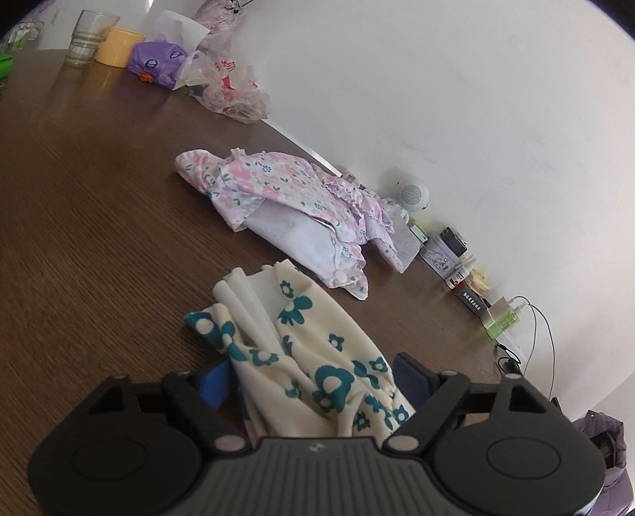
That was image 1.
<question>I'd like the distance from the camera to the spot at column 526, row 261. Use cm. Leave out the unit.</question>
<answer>67.5</answer>
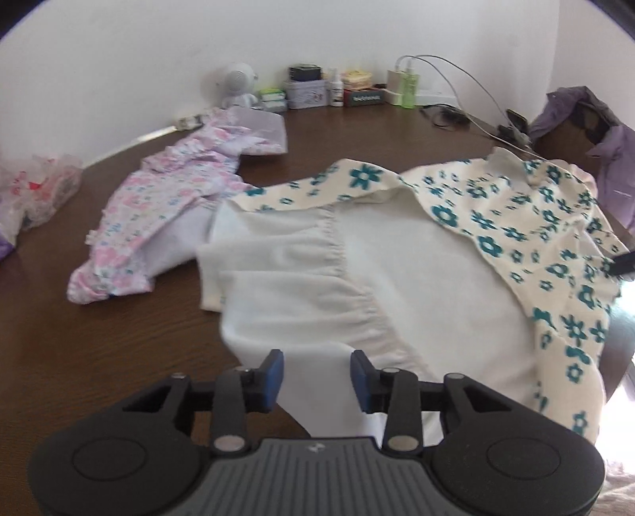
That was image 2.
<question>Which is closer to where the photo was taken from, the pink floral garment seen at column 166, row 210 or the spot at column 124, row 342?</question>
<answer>spot at column 124, row 342</answer>
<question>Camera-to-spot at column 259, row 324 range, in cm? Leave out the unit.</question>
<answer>19.7</answer>
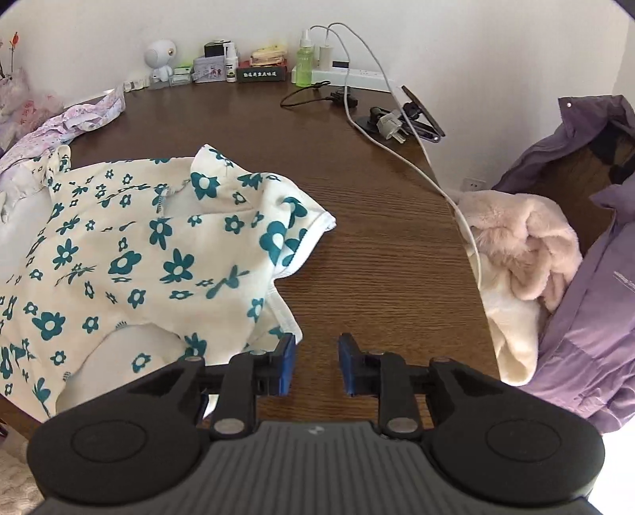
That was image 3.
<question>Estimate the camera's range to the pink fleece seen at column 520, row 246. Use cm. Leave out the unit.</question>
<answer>37.9</answer>
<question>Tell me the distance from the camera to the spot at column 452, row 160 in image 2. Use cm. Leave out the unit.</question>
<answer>40.2</answer>
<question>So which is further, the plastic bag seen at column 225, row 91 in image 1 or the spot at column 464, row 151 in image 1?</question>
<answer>spot at column 464, row 151 in image 1</answer>
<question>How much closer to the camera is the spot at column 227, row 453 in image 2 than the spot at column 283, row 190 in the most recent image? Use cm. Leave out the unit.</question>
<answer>16.2</answer>
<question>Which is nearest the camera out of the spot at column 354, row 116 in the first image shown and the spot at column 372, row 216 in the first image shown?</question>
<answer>spot at column 372, row 216 in the first image shown</answer>
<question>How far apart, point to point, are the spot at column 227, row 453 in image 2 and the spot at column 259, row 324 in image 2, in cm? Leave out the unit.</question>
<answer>14.2</answer>
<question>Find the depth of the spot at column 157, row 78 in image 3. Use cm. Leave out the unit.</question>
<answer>55.5</answer>
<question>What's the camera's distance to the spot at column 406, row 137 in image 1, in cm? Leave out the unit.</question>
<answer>62.0</answer>
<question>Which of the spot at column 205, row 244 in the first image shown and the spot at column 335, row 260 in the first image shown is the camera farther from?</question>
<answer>spot at column 335, row 260 in the first image shown</answer>
